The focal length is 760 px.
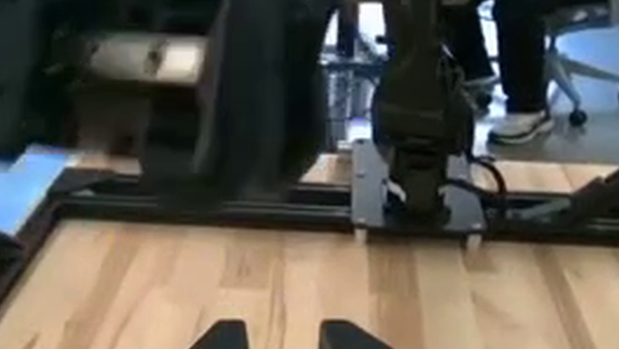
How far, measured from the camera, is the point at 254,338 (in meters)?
0.603

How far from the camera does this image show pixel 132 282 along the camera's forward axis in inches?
26.23

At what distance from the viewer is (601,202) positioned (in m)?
0.744

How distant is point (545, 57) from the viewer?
10.365 ft

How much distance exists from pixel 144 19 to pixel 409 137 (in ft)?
1.763

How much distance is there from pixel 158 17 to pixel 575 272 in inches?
23.37

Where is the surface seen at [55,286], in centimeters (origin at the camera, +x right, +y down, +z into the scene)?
(-22.9, 10.1, 65.7)

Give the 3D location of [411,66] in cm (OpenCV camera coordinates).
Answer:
(8.3, -9.0, 66.5)

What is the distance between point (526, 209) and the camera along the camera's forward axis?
765 millimetres

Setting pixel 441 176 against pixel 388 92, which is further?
pixel 441 176

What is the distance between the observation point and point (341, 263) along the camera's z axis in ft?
2.323

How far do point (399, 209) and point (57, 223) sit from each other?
1.137 ft

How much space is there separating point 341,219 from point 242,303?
15.8 centimetres

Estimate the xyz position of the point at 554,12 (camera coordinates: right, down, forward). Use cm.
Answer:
(90.5, -60.0, 302.6)

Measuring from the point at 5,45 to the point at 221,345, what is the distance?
0.134 meters

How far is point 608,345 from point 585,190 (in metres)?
0.180

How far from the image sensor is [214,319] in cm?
62.4

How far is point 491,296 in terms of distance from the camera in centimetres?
67.0

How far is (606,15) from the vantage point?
3.199 m
